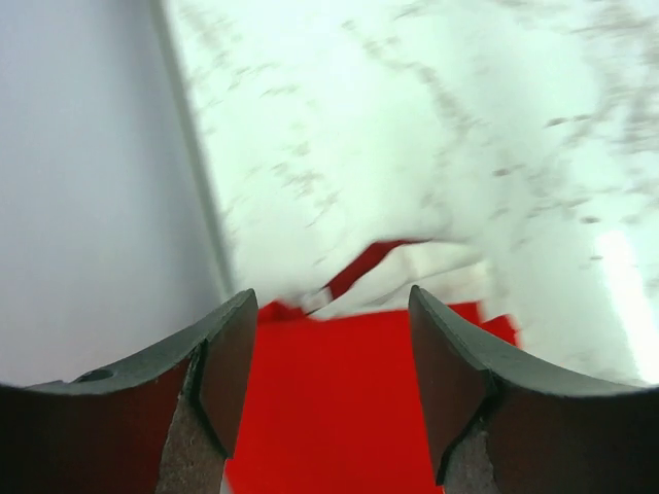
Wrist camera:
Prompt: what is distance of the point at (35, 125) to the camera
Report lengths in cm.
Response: It's 32.5 cm away.

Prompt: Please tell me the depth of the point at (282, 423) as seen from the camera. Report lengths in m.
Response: It's roughly 0.344 m from the lens.

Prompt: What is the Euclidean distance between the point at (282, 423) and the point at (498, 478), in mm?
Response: Looks like 303 mm.

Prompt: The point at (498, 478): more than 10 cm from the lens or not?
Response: No.

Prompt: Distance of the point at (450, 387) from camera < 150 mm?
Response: Yes.

